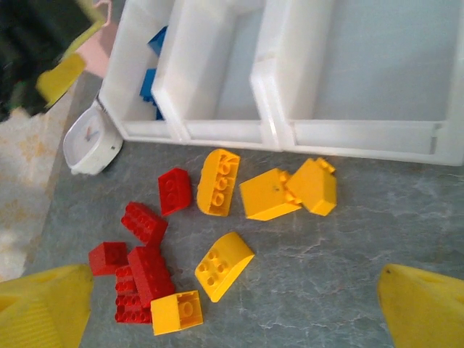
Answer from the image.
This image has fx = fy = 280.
<question>If I draw an arrow from the blue lego at pixel (156, 41) to the gripper, does it point left or right? Format: JSON</question>
<answer>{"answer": "right"}</answer>
<question>Would a block dropped immediately to the image-right of the blue lego at pixel (156, 41) crowd the space between the blue lego at pixel (156, 41) and the yellow brick at pixel (229, 255)? Format: JSON</question>
<answer>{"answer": "yes"}</answer>
<question>Starting a slow downward pan at the top of the picture, which would a viewer see before the other: the yellow brick at pixel (229, 255) or the blue lego at pixel (156, 41)? Format: JSON</question>
<answer>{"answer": "the blue lego"}</answer>
